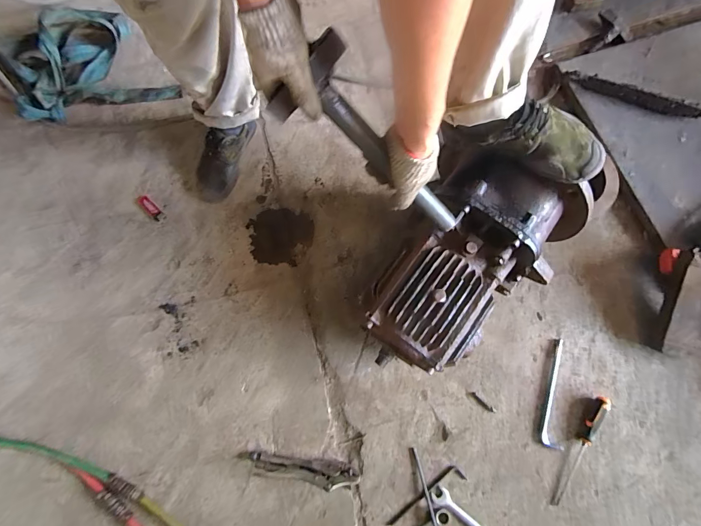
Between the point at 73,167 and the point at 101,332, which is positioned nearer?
the point at 101,332

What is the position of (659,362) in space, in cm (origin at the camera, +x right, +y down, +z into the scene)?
(67.2, 21.7, 78.6)

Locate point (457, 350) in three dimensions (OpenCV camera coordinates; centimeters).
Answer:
(18.3, 15.0, 62.0)

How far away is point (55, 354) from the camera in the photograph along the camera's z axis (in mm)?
805

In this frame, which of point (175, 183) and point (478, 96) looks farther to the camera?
point (175, 183)

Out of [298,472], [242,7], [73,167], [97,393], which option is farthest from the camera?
[73,167]

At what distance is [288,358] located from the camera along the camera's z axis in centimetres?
80.0

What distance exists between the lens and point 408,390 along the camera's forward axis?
78.1 centimetres

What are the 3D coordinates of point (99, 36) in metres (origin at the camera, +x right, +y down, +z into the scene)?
(-0.702, -0.634, 1.009)

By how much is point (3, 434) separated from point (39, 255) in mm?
395

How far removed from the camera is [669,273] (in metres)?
0.794

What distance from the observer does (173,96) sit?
95.5 cm

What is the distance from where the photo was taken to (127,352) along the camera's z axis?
79.8cm

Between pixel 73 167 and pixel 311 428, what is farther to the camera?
pixel 73 167

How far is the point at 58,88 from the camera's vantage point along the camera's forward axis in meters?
0.913

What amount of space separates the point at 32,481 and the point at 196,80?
0.862 metres

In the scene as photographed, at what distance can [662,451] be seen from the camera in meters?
0.752

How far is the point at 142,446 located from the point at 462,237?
768 mm

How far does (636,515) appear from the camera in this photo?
720mm

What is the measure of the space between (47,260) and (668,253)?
143.0 centimetres

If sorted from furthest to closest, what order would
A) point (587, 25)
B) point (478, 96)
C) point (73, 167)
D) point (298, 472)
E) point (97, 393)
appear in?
1. point (587, 25)
2. point (73, 167)
3. point (97, 393)
4. point (298, 472)
5. point (478, 96)

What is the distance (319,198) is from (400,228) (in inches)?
8.30

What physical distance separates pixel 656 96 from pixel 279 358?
1.139 meters
